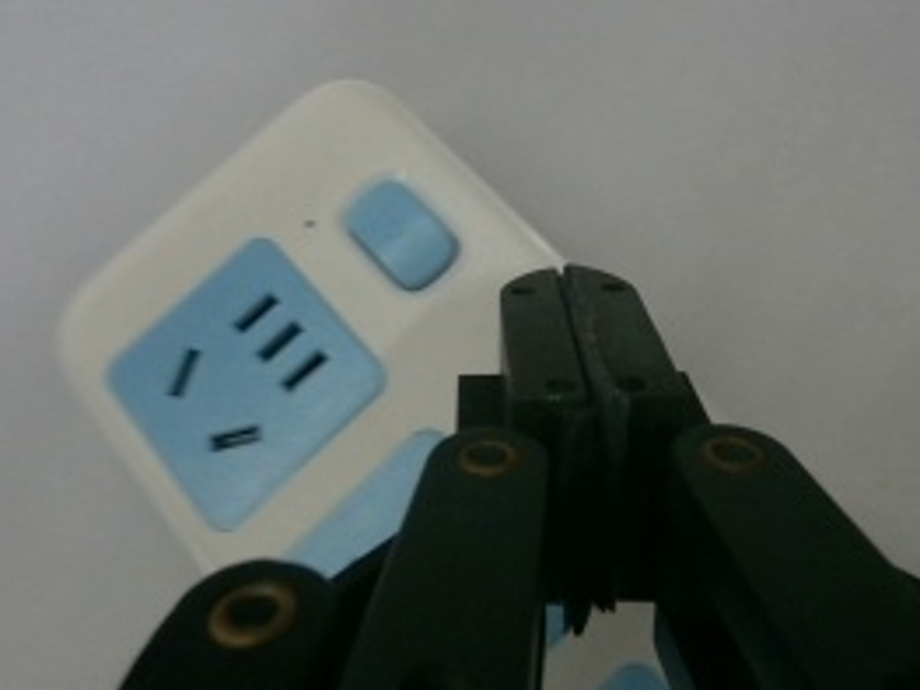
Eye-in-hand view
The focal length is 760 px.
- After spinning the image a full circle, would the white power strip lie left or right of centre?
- Left.
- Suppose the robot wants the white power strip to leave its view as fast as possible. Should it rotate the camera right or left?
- Right.
